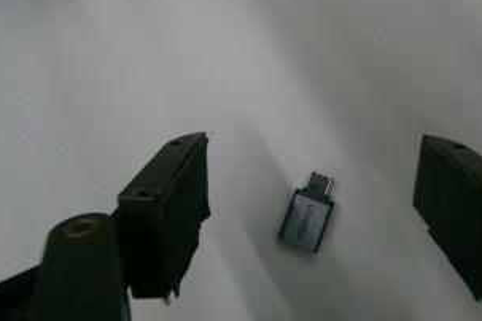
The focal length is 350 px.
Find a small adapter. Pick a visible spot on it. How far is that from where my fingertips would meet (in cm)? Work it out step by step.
Where the fingertips would meet: at (305, 150), depth ≈ 11.2 cm
Small adapter: at (309, 210), depth ≈ 11.9 cm
Ahead = object depth − fingertip depth = 11.9 − 11.2 = 0.7 cm
Right of the fingertips ≈ 0.2 cm
Down from the fingertips ≈ 2.1 cm
Distance = √(ahead² + right² + down²) = √(0.7² + 0.2² + 2.1²) = 2.2 cm
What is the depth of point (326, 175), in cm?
13.0
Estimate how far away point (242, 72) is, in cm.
14.7
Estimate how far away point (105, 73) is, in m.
0.152
